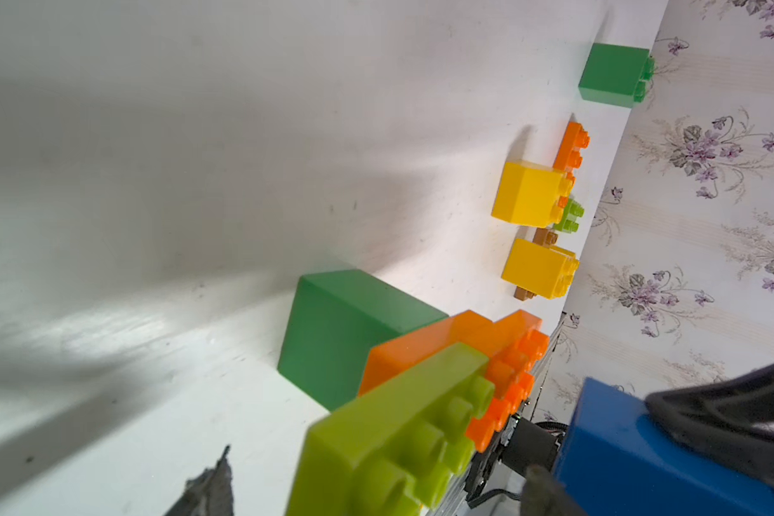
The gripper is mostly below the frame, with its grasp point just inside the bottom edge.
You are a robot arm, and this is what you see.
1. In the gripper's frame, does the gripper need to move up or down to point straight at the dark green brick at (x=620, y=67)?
up
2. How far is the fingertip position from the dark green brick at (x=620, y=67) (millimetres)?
331
